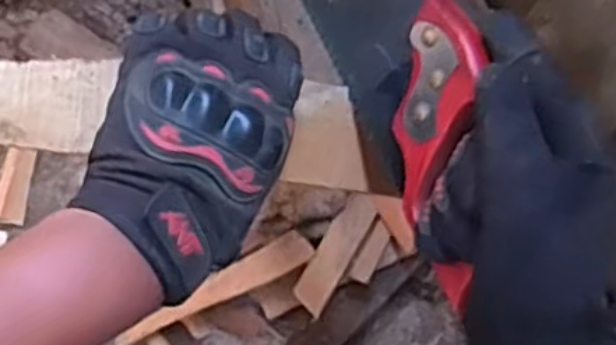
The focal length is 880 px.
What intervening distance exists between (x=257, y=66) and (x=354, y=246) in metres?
0.442

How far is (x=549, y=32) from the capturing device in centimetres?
81.9

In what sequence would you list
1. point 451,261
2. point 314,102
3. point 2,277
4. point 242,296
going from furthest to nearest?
1. point 242,296
2. point 314,102
3. point 451,261
4. point 2,277

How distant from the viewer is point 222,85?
435mm

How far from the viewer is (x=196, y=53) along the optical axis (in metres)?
0.440

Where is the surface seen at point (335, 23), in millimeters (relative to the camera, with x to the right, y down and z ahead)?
(17, -93, 550)

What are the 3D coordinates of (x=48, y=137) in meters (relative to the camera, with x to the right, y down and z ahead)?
(-0.127, -0.017, 0.431)

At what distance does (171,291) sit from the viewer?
41.1cm

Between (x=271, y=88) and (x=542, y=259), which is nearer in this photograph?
(x=542, y=259)

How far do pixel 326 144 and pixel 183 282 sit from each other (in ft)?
0.469

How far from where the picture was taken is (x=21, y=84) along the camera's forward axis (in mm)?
424

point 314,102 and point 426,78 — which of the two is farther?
point 314,102

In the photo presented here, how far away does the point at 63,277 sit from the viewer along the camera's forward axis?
379 millimetres

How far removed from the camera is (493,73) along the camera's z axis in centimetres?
40.5

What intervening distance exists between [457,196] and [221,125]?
11.8 centimetres

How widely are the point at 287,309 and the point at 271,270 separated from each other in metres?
0.049

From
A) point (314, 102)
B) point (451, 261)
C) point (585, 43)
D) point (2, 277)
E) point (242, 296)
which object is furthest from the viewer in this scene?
point (242, 296)

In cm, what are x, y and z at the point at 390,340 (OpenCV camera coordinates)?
(8.5, 17.3, 91.0)

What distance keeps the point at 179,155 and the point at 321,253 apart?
46.1 centimetres

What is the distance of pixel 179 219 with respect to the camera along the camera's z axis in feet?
1.344

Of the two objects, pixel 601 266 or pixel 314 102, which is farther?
pixel 314 102

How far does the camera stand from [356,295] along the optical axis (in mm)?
887

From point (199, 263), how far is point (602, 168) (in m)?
0.190
